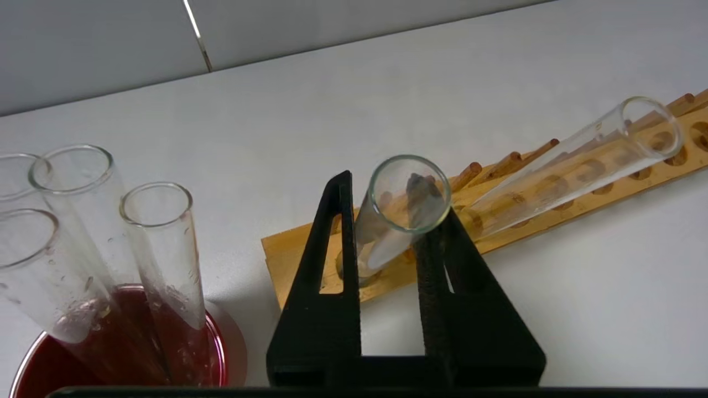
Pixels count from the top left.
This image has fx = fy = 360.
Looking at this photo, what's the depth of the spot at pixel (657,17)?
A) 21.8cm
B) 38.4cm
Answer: B
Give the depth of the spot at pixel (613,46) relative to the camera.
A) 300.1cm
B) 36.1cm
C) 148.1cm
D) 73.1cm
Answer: B
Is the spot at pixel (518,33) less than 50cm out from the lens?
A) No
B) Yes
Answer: B
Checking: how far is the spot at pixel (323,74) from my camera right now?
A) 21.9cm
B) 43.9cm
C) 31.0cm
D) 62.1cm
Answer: C
